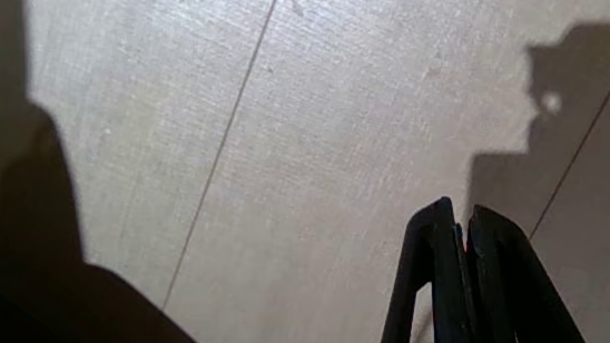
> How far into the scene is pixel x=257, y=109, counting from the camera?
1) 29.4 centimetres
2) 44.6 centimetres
2
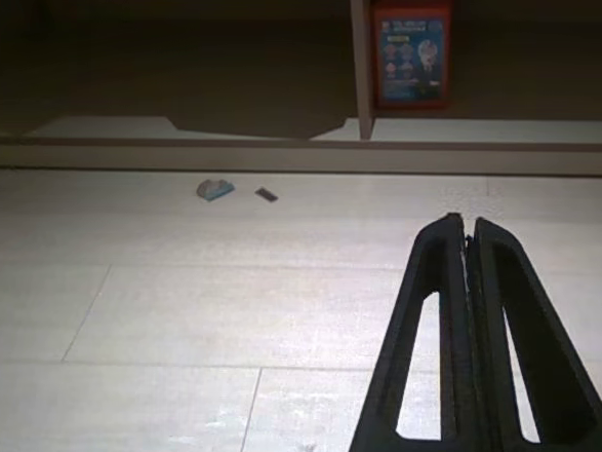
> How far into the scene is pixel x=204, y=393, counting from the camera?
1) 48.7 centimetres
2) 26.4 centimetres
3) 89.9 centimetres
3
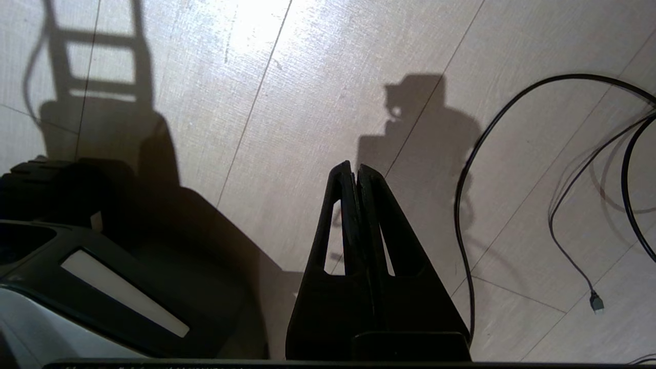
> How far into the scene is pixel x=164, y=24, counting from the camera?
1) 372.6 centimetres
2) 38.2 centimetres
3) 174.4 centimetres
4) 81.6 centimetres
2
